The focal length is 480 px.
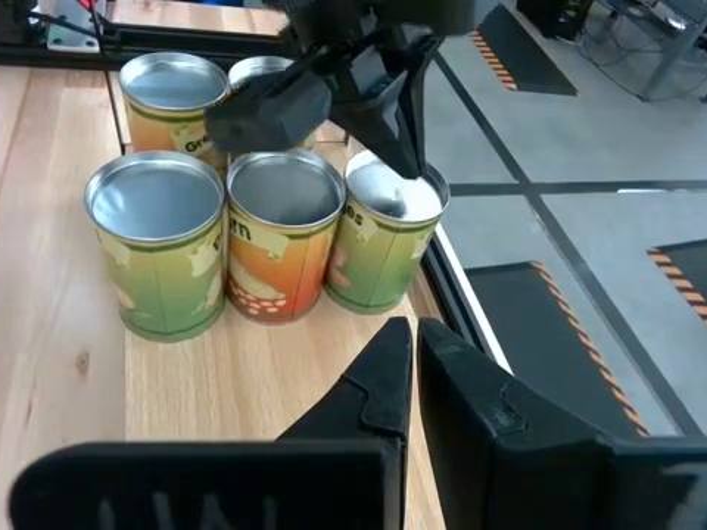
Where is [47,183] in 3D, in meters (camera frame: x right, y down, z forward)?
(-0.274, -0.074, 0.443)

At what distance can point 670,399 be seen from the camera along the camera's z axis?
4.656 feet

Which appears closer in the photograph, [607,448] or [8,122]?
[607,448]

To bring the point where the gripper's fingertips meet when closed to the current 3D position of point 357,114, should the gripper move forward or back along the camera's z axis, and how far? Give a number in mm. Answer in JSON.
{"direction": "forward", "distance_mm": 151}

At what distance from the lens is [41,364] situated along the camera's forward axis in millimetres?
338

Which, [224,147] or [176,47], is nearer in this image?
[224,147]

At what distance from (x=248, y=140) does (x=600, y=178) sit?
235.3cm

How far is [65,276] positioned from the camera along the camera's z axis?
0.386 m

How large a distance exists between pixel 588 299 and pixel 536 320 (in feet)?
0.869

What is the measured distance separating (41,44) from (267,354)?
0.477 metres

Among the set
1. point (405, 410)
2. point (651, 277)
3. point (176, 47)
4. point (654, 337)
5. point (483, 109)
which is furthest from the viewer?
point (483, 109)

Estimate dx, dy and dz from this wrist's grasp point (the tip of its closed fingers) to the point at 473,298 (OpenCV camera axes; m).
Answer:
(0.093, 0.011, 0.321)

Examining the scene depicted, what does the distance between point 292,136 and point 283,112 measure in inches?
0.40

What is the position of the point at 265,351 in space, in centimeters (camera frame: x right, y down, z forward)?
(-5.8, 5.7, 32.3)

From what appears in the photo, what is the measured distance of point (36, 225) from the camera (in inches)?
16.17

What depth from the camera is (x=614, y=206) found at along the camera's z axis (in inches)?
81.04

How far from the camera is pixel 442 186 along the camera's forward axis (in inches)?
12.50

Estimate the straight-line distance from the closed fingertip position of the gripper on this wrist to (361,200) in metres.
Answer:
0.190

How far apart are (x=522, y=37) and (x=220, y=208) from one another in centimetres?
354.1

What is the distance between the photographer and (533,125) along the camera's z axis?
2.421 m

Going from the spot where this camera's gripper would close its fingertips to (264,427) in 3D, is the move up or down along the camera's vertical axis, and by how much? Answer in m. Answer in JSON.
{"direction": "down", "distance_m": 0.079}

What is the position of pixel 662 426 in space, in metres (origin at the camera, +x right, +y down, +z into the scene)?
(0.901, 0.470, 1.349)

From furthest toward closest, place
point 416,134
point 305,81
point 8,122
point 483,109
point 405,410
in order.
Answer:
point 483,109
point 8,122
point 416,134
point 305,81
point 405,410

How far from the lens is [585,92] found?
2.806 m

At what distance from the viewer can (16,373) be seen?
1.084 feet

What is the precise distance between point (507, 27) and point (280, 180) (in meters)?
3.592

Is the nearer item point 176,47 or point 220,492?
point 220,492
